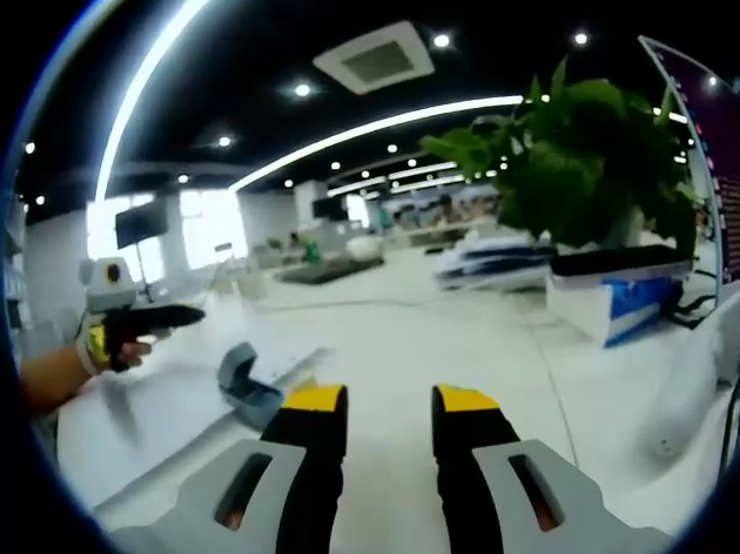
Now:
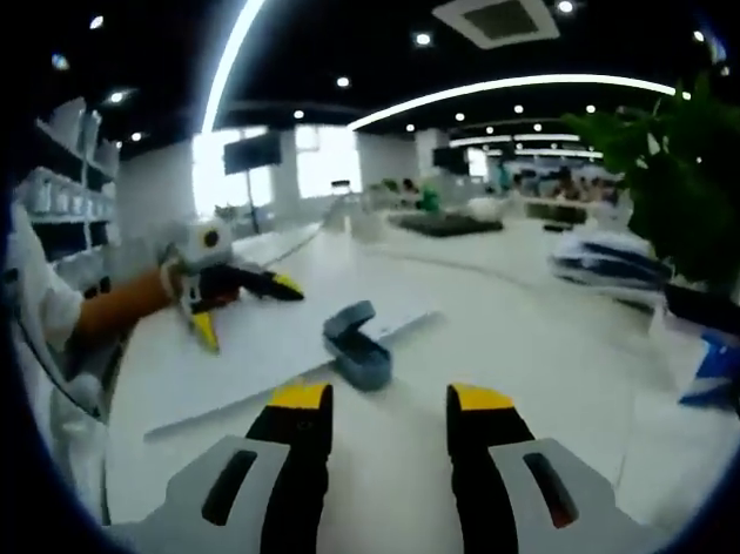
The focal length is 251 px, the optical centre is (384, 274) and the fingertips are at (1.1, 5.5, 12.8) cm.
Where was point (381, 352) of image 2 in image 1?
[274, 393]
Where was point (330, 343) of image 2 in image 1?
[229, 395]
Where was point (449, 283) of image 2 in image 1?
[335, 321]
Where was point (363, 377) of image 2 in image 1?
[260, 418]
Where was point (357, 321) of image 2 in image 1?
[242, 364]
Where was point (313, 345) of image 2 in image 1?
[214, 401]
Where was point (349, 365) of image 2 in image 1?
[247, 411]
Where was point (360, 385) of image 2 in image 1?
[261, 427]
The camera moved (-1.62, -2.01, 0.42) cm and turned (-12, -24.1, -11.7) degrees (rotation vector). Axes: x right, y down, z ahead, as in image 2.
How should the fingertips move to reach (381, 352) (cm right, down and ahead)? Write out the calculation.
Same point in image 1: (274, 393)
Lens distortion: too large to triangulate
Depth ≈ 16.0 cm
Right of the camera ≈ -0.2 cm
Down from the camera ≈ 5.2 cm
From the fingertips = (right, down, depth) − fingertips = (-0.2, 5.2, 16.0) − (1.1, 5.5, 12.8) = (-1.3, -0.3, 3.2) cm
Would the fingertips close on that exact spot? no
